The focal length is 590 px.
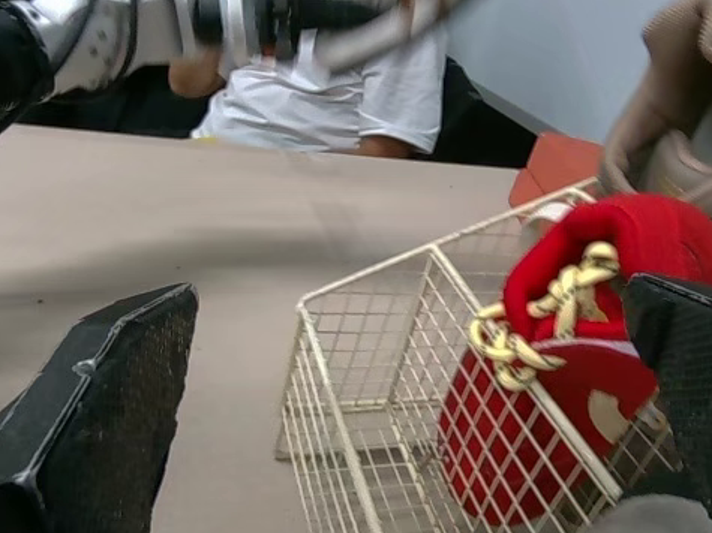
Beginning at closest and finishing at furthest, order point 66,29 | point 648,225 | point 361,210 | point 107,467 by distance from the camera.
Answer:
1. point 107,467
2. point 648,225
3. point 66,29
4. point 361,210

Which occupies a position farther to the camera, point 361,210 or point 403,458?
point 361,210

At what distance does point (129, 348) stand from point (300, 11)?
1.189 feet

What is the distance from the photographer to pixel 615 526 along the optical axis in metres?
0.113

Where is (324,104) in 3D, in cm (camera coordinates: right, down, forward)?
(-5.1, -25.8, 91.6)

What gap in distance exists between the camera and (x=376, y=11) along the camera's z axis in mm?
397

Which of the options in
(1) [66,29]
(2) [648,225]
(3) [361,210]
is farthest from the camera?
(3) [361,210]

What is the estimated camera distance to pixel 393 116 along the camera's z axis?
2.967 feet

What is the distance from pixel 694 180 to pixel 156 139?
0.574m

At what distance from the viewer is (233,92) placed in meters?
0.921

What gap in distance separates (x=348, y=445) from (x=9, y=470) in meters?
0.175

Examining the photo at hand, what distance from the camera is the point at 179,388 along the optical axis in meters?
0.094

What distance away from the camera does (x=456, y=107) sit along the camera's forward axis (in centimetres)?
92.1

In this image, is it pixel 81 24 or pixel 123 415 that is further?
pixel 81 24

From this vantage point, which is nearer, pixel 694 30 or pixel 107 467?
pixel 107 467

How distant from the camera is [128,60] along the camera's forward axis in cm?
37.3

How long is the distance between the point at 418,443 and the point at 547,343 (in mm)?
177

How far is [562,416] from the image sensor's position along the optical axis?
19.8 centimetres

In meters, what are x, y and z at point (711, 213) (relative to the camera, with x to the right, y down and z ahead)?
(0.136, -0.020, 0.217)

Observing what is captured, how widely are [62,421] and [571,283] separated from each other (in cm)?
17.1

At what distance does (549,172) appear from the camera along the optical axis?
671mm

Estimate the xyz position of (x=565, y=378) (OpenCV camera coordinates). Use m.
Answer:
(0.073, 0.039, 0.202)

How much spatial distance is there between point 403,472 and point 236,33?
29.7 centimetres
